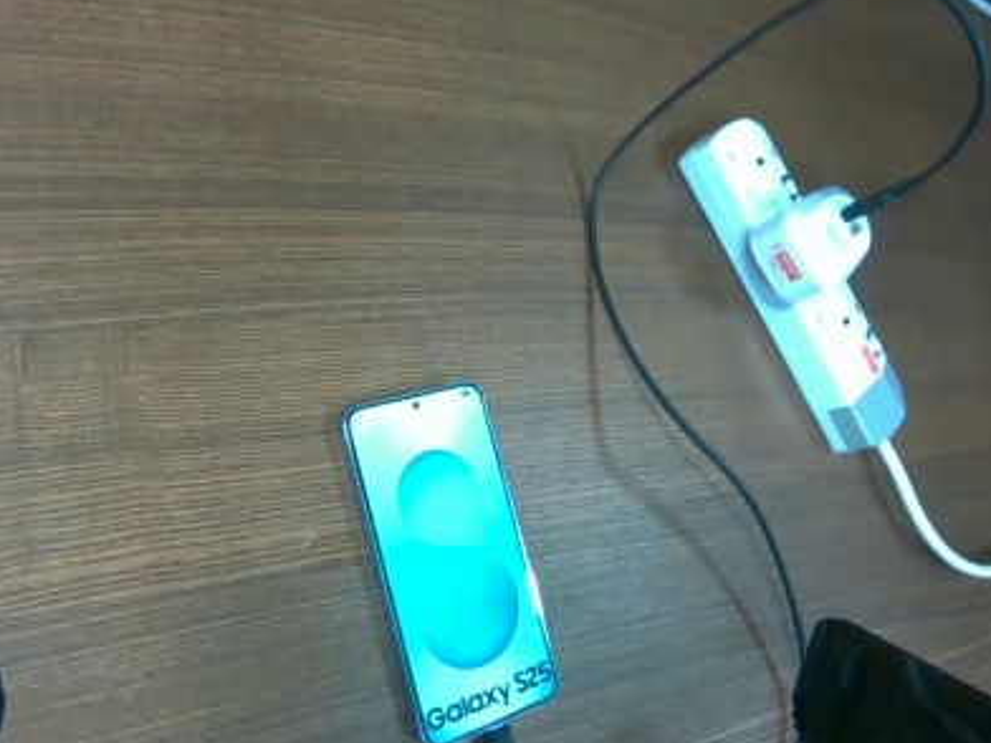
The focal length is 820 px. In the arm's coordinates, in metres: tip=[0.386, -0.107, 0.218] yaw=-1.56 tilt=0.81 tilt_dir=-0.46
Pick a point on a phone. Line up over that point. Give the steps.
Phone: at (433, 486)
Going straight down, the gripper lands at: (125, 607)
Offset right in the image ≈ 0.125 m
Offset up in the image ≈ 0.051 m
Image right, in the arm's axes = (cos(yaw), sin(yaw)) = (cos(-1.56), sin(-1.56)) = (0.011, -1.000)
Image up, in the arm's axes = (-sin(yaw), cos(yaw)) = (1.000, 0.011)
Move = offset right · image right + offset up · image up = 0.125 · (0.011, -1.000) + 0.051 · (1.000, 0.011) = (0.052, -0.124) m
New position = tip + move = (0.386, -0.107) + (0.052, -0.124) = (0.438, -0.231) m
Distance to move = √(0.052² + (-0.124)²) = 0.134 m
Already lined up (within 0.02 m)? 0.134 ≥ 0.02, so no
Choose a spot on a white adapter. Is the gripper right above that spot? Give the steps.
White adapter: at (797, 248)
Going straight down, the gripper lands at: (125, 607)
Offset right in the image ≈ 0.322 m
Offset up in the image ≈ 0.185 m
Image right, in the arm's axes = (cos(yaw), sin(yaw)) = (cos(-1.56), sin(-1.56)) = (0.011, -1.000)
Image up, in the arm's axes = (-sin(yaw), cos(yaw)) = (1.000, 0.011)
Move = offset right · image right + offset up · image up = 0.322 · (0.011, -1.000) + 0.185 · (1.000, 0.011) = (0.189, -0.320) m
New position = tip + move = (0.386, -0.107) + (0.189, -0.320) = (0.575, -0.427) m
Distance to move = √(0.189² + (-0.320)²) = 0.372 m
Lined up (within 0.02 m)? 0.372 ≥ 0.02, so no
